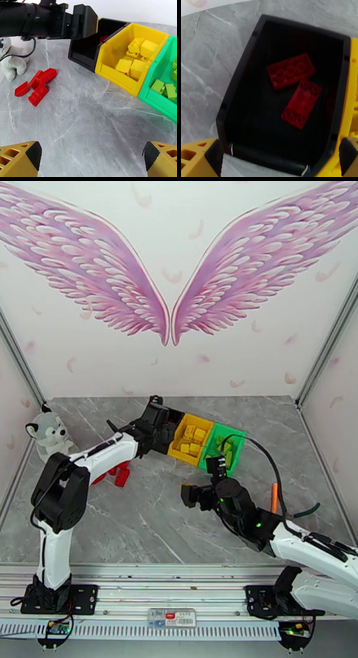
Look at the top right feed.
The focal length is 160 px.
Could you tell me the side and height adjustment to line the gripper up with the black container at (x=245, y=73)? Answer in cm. left 4, up 0
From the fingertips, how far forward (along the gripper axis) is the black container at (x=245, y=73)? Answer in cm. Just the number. 9
